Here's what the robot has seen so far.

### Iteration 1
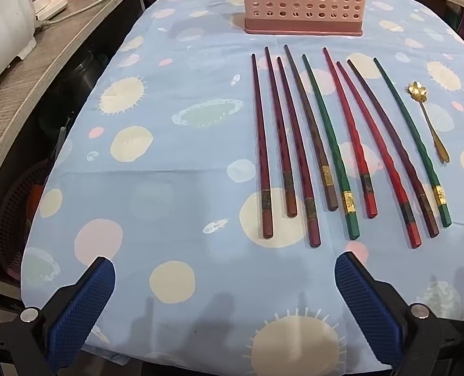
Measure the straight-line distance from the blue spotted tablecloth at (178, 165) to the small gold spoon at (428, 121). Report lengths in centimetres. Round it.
28 centimetres

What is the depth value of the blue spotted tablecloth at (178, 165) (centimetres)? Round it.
24 centimetres

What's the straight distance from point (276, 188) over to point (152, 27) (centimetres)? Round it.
38 centimetres


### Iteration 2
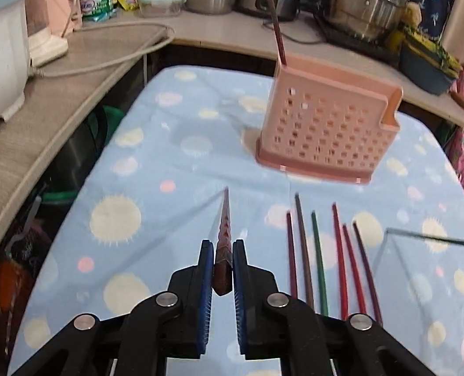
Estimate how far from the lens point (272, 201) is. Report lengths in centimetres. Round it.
33 centimetres

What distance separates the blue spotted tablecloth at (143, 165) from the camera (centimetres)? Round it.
34 centimetres

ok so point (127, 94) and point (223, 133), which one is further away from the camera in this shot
Point (127, 94)

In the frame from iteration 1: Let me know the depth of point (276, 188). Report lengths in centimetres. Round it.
22 centimetres

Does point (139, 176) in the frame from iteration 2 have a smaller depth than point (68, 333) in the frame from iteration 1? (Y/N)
N


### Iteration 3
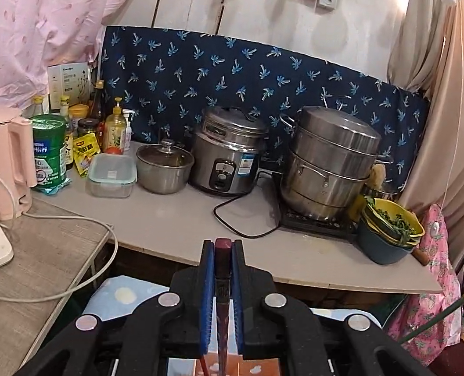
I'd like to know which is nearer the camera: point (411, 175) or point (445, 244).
Point (445, 244)

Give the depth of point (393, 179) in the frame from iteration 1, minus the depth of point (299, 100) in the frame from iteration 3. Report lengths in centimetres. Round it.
-79 centimetres

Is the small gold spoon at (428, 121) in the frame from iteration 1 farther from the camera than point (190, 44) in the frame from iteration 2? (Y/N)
N

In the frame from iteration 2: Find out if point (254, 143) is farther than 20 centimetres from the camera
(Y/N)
Y

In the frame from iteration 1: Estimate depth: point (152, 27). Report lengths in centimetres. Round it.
40 centimetres

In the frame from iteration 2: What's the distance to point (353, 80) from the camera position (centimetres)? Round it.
32 centimetres

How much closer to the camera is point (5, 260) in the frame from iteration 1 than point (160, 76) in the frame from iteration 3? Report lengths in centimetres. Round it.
60 centimetres

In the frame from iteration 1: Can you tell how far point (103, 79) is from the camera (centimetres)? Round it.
34 centimetres

